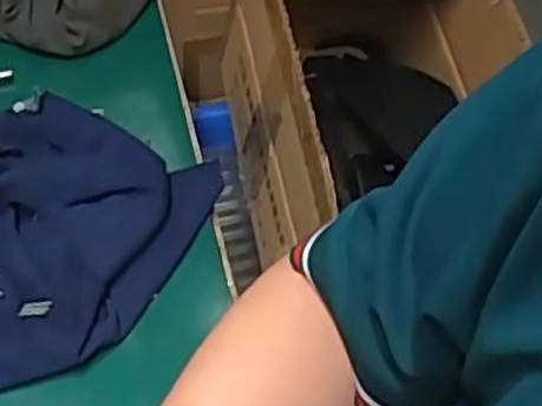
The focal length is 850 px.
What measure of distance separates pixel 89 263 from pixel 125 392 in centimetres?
7.2

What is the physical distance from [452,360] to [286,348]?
0.288 feet

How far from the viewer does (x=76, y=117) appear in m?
0.528

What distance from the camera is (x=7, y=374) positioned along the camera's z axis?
41.2 cm

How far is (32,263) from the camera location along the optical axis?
445 millimetres

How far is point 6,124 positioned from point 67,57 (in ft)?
0.260

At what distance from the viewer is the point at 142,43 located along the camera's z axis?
0.601 metres

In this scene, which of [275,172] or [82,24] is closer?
[82,24]

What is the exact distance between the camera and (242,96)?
0.809 m

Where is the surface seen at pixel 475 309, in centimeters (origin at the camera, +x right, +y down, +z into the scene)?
(6.4, 3.4, 27.8)

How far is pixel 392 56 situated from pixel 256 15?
0.763 ft

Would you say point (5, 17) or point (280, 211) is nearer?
point (5, 17)

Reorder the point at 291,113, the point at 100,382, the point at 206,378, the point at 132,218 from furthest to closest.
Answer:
the point at 291,113, the point at 132,218, the point at 100,382, the point at 206,378

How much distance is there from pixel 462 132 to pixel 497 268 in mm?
63

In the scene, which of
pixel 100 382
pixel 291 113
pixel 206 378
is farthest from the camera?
pixel 291 113

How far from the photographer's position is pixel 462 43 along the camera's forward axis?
755mm

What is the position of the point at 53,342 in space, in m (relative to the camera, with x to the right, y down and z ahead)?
(-0.109, 0.071, 0.419)

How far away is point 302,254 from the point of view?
387mm

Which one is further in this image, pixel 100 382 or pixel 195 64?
pixel 195 64

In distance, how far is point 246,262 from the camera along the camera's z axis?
0.809 metres

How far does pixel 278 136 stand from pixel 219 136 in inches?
7.31

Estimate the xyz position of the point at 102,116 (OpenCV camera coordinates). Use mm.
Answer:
(-108, -56, 537)

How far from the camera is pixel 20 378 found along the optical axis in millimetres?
412
